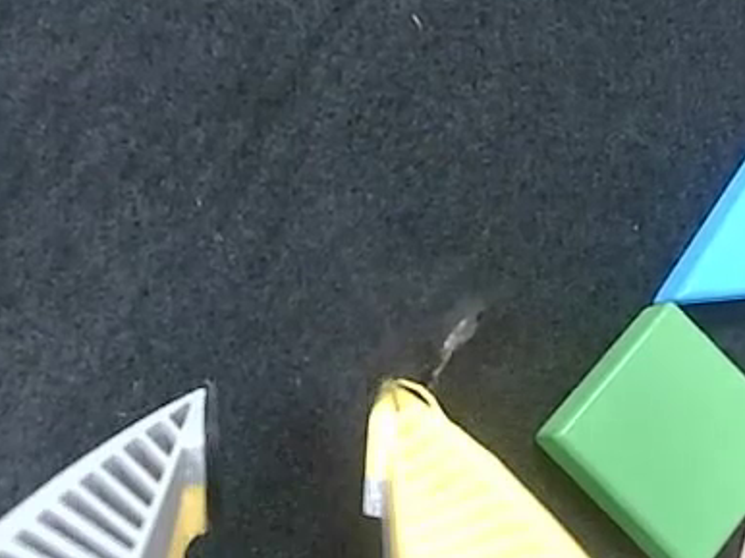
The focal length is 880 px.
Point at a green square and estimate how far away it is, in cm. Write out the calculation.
Location: (664, 435)
Edges: (606, 509), (742, 372)
Size in the image = √((742 - 606)² + (509 - 372)²) = 193 px
Real size ≈ 3.5 cm
Distance from the camera = focal length × real size / size in the image = 880 × 3.5 / 193 = 16.0 cm
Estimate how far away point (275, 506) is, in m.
0.146
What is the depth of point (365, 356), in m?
0.153
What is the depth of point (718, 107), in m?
0.174
